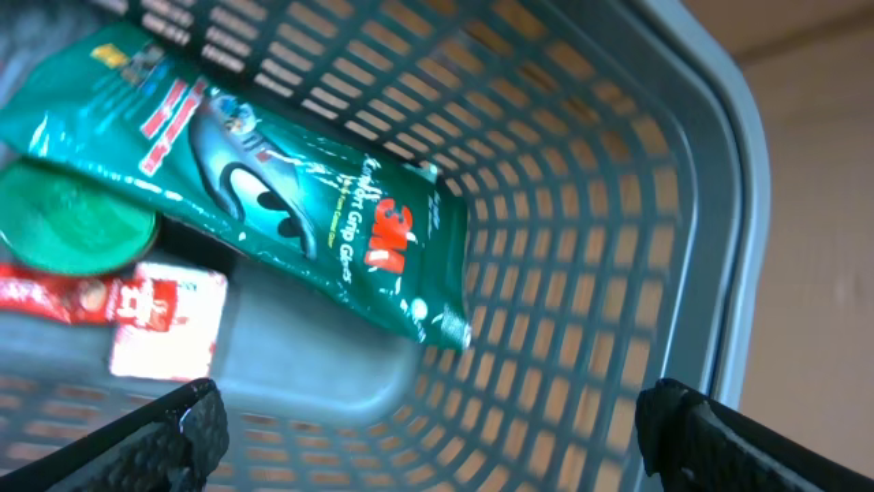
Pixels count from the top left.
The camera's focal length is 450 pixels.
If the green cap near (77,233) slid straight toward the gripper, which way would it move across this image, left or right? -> right
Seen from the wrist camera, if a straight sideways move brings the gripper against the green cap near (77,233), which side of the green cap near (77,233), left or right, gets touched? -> right
